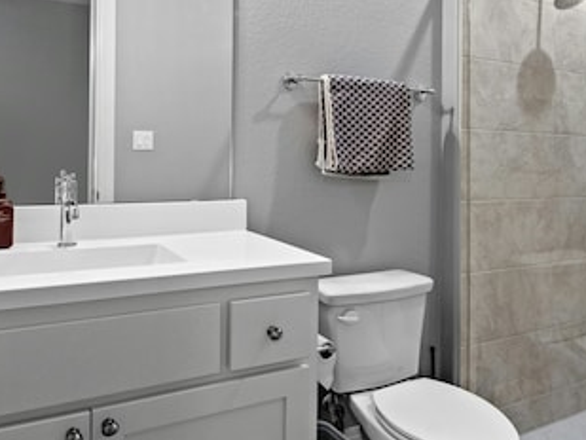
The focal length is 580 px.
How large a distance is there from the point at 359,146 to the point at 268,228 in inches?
14.9

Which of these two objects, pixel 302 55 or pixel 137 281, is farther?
pixel 302 55

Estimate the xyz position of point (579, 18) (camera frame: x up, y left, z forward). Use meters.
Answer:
(0.71, -1.01, 1.92)

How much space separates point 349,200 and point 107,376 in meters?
1.05

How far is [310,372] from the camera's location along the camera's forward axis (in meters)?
1.30

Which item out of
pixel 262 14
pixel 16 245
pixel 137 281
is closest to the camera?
pixel 137 281

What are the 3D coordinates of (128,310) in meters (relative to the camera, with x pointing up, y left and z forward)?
(-0.16, 0.30, 1.10)

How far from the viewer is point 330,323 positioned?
1.70 meters

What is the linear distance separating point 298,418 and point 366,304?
0.51m

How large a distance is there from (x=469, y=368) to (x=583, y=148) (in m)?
0.90

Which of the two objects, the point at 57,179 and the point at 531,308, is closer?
the point at 57,179

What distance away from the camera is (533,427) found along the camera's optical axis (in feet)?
7.15

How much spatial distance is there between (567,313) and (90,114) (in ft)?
5.73

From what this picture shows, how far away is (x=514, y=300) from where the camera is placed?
2.17 meters

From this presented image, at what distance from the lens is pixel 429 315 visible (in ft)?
7.14

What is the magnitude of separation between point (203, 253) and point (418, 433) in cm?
71

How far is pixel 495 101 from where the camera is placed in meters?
2.10

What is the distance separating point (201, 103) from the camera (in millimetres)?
1626

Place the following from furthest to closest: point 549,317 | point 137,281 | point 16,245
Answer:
point 549,317 → point 16,245 → point 137,281

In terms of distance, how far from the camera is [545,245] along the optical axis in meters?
2.11

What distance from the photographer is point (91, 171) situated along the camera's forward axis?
4.99ft

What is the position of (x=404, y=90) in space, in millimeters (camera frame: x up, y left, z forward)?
(434, -371, 1862)
